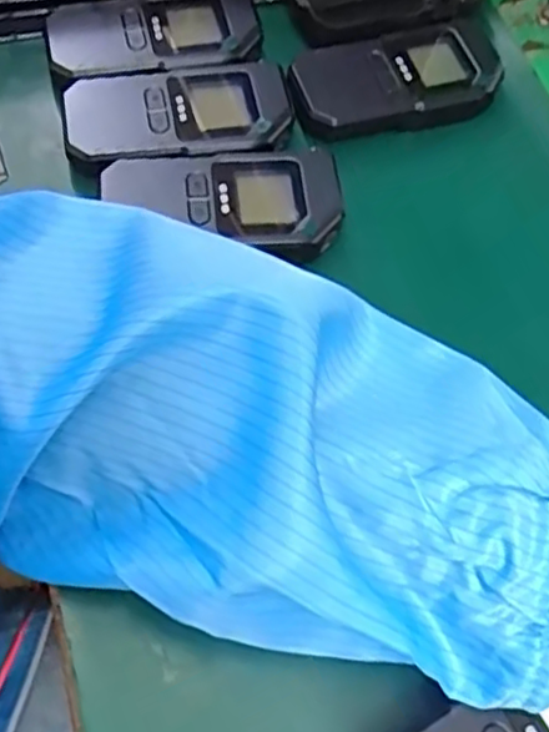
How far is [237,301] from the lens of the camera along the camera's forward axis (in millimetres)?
276

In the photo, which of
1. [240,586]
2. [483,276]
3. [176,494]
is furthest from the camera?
[483,276]

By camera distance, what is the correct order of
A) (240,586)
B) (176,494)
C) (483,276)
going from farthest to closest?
(483,276) → (176,494) → (240,586)

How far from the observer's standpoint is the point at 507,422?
300 millimetres

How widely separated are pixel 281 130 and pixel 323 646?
0.25 meters

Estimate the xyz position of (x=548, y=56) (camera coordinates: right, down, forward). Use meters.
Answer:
(0.158, -0.179, 0.452)

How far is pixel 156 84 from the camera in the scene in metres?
0.39

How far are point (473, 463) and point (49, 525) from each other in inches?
6.41

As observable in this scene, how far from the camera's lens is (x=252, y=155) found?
1.258ft

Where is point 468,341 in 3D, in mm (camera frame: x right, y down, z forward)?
(93, -12, 383)

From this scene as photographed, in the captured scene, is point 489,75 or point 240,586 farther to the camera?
point 489,75

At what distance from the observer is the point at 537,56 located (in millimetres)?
449

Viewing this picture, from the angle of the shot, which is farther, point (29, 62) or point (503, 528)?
point (29, 62)

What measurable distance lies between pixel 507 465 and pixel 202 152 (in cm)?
20.7

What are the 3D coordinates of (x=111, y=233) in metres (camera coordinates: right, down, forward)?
(-0.066, -0.053, 0.310)

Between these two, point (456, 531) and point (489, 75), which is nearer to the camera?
point (456, 531)

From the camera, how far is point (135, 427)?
0.931ft

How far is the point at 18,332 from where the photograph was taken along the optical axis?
0.28 metres

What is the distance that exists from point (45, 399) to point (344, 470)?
10.8 centimetres

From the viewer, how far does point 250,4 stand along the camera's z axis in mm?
436

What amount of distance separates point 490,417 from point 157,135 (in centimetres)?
21.1

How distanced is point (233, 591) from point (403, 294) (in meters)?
0.18

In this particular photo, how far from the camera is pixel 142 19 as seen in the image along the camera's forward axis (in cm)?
41.2
